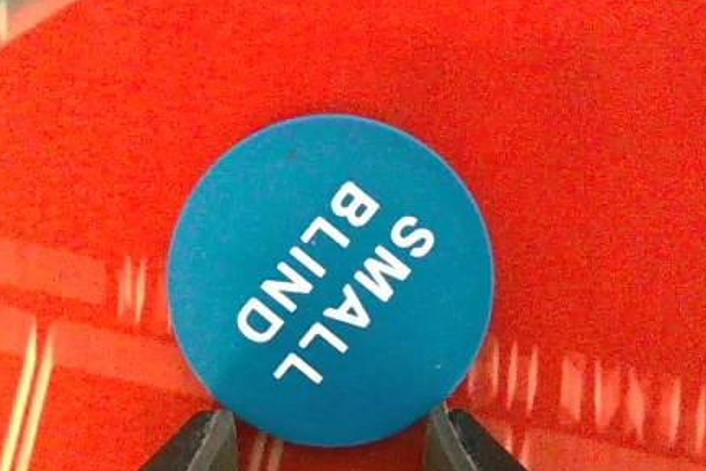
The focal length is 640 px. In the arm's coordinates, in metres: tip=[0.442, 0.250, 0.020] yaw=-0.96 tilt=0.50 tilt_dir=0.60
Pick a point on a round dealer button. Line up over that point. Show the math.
Round dealer button: at (331, 258)
Where the gripper would land: (330, 446)
Gap right in the picture: about 0.000 m
Gap up in the picture: about 0.028 m
Picture right, in the arm's axes = (cos(yaw), sin(yaw)) = (cos(-0.96), sin(-0.96)) = (0.574, -0.819)
Picture up, in the arm's axes = (-sin(yaw), cos(yaw)) = (0.819, 0.574)
Move = gap right * picture right + gap up * picture up = 0.000 * (0.574, -0.819) + 0.028 * (0.819, 0.574) = (0.023, 0.016) m
Goal = tip + move = (0.442, 0.250) + (0.023, 0.016) = (0.465, 0.266) m
Length of the move = sqrt(0.023^2 + 0.016^2) = 0.028 m
Lined up to begin with (within 0.02 m)? 0.028 >= 0.02, so no
